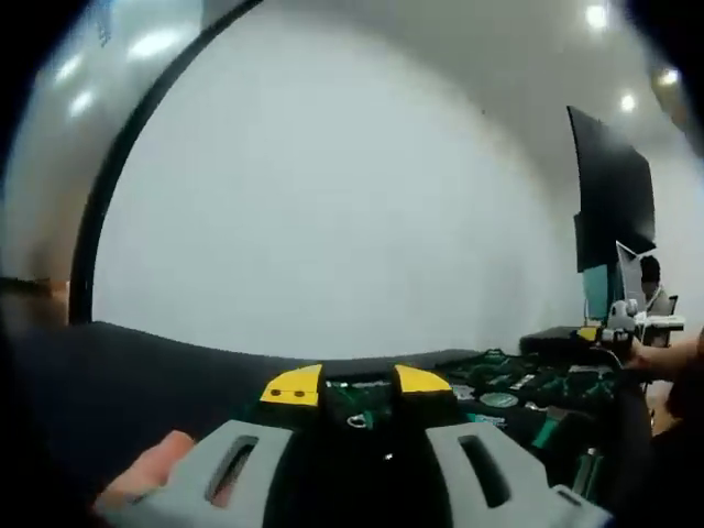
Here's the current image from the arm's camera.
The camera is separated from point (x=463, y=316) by eight hundred thirty-nine millimetres.
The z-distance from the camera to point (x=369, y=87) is seven hundred forty-one millimetres.
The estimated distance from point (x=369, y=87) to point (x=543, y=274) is one thousand six hundred ninety-nine millimetres.
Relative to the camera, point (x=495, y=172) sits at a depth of one thousand one hundred nine millimetres.
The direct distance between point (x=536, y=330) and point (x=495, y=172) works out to one thousand one hundred nine millimetres.
